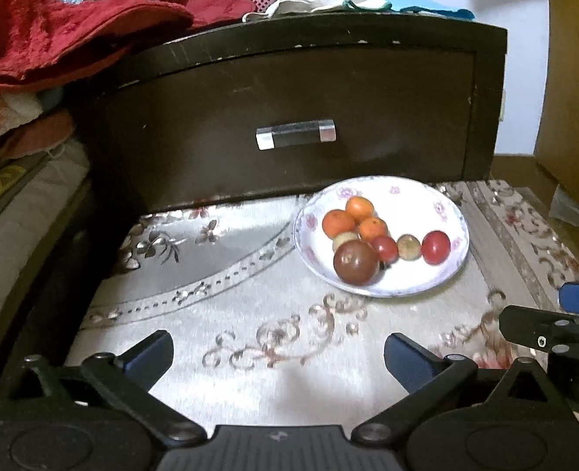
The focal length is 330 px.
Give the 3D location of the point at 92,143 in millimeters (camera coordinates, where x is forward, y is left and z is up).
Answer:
(362, 258, 127)

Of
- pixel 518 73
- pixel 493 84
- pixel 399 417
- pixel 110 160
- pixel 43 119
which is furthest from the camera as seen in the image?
pixel 518 73

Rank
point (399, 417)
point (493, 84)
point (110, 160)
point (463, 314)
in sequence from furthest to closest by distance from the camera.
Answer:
1. point (110, 160)
2. point (493, 84)
3. point (463, 314)
4. point (399, 417)

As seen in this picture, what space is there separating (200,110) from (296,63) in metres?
0.121

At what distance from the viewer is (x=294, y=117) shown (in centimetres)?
35.6

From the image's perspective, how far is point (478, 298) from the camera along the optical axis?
26.6cm

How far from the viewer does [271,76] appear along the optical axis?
12.74 inches

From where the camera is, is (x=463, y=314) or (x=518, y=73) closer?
(x=463, y=314)

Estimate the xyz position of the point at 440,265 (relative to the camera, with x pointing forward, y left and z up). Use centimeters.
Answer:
(28.7, -14.5, -2.7)

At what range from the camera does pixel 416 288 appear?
26.0cm

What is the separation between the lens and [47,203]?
29.6 cm

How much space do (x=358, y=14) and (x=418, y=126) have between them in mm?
153

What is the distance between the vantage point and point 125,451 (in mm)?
46

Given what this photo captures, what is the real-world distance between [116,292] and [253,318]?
173mm

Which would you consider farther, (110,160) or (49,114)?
(110,160)

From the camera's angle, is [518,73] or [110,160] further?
[518,73]

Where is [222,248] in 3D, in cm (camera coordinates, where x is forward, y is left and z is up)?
(36.9, 7.7, -1.5)

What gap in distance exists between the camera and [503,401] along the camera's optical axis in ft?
0.196

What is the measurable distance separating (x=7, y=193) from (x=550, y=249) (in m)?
0.599

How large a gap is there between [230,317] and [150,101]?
0.261m

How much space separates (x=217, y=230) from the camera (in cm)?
39.2

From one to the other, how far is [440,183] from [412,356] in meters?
0.347

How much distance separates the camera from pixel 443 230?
0.321 m
